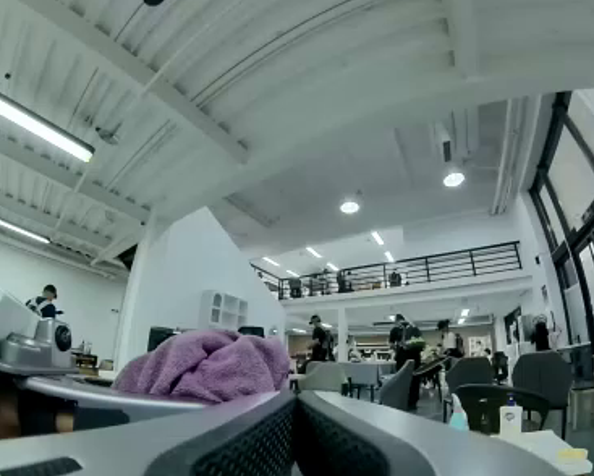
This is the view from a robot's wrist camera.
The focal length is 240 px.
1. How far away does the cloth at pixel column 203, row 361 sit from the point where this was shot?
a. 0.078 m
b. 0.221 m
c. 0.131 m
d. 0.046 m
c
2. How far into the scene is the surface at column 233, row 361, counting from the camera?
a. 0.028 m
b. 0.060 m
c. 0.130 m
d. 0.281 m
c
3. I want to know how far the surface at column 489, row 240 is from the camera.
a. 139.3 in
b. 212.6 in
b
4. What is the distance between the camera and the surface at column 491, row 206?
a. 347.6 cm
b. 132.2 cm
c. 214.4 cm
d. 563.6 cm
d
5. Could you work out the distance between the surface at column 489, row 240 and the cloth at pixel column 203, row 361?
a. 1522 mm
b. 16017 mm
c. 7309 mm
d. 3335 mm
c
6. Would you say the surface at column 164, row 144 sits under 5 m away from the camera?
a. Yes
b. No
a
